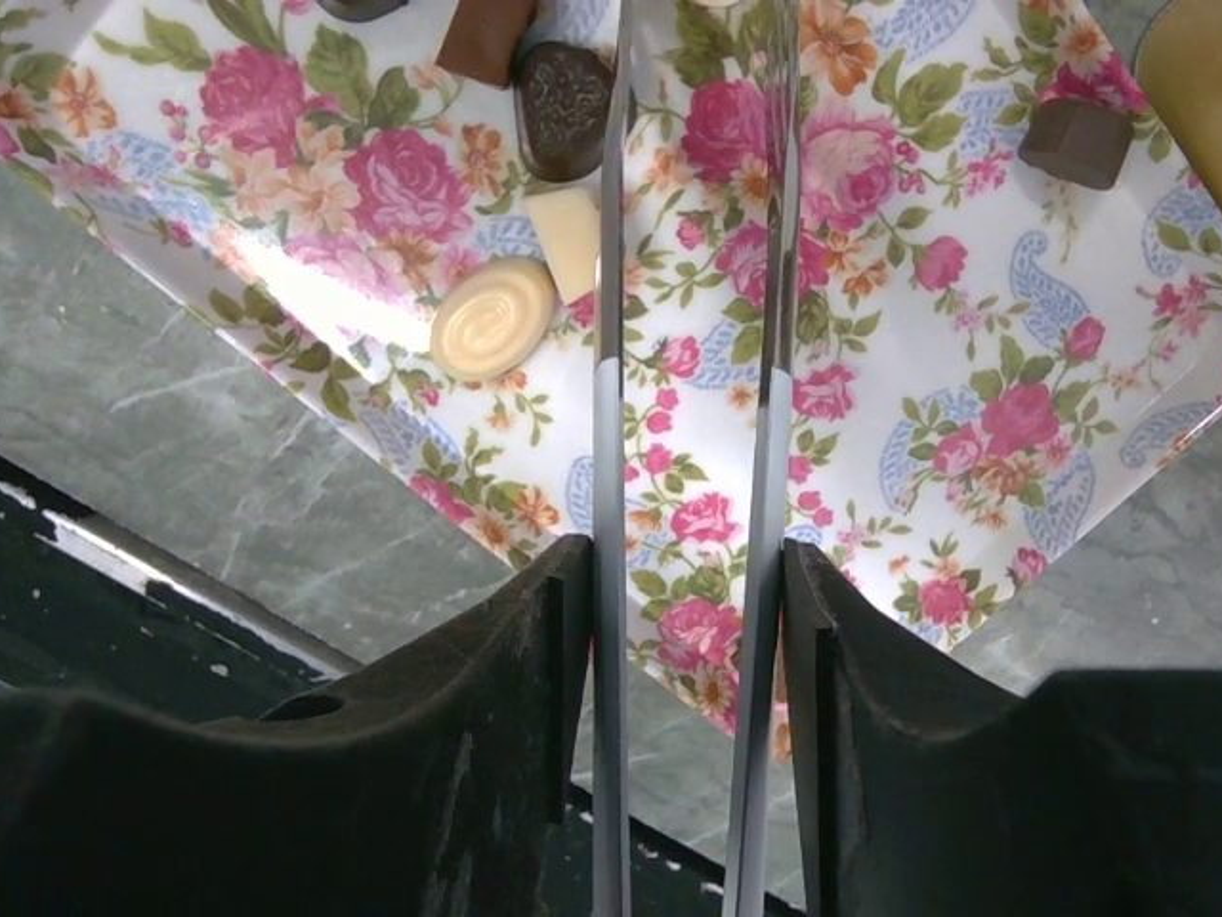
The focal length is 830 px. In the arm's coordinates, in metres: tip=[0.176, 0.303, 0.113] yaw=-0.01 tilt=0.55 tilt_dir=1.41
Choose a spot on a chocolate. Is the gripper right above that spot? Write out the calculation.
Chocolate: at (1075, 142)
Spot straight below the gripper: (673, 410)
Gap right in the image ≈ 0.105 m
Gap up in the image ≈ 0.074 m
Image right, in the arm's axes = (cos(yaw), sin(yaw)) = (cos(-0.01), sin(-0.01)) = (1.000, -0.010)
Image up, in the arm's axes = (-sin(yaw), cos(yaw)) = (0.010, 1.000)
Move = gap right * image right + gap up * image up = 0.105 * (1.000, -0.010) + 0.074 * (0.010, 1.000) = (0.106, 0.073) m
New position = tip + move = (0.176, 0.303) + (0.106, 0.073) = (0.282, 0.376) m
Length of the move = sqrt(0.106^2 + 0.073^2) = 0.129 m
Lined up (within 0.02 m)? 0.129 >= 0.02, so no
